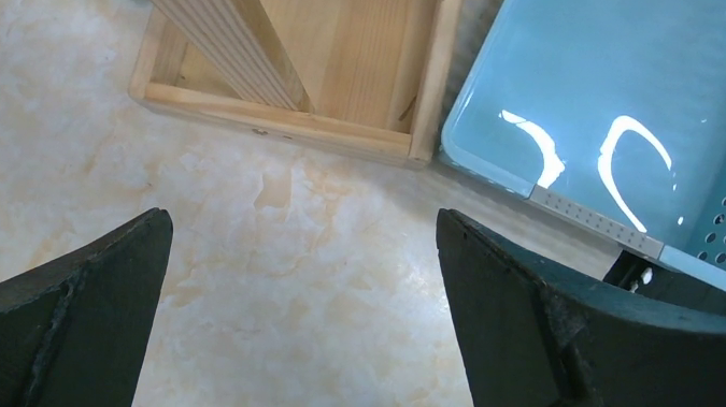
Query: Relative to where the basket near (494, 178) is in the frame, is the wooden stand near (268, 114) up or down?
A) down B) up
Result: B
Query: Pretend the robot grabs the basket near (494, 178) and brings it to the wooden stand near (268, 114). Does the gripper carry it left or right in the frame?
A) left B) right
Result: A
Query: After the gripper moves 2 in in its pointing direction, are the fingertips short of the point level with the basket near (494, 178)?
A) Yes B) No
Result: A
